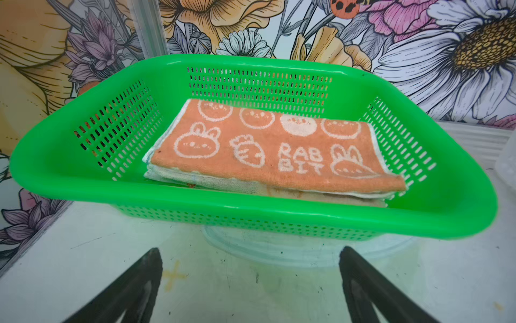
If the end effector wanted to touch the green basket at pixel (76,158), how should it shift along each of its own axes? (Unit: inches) left by 6.5 inches / up by 0.3 inches / forward by 3.7 inches
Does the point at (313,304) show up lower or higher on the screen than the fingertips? lower
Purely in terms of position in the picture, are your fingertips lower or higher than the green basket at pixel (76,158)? lower
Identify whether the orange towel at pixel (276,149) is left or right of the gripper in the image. right
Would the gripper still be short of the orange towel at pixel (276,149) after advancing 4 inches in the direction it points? yes
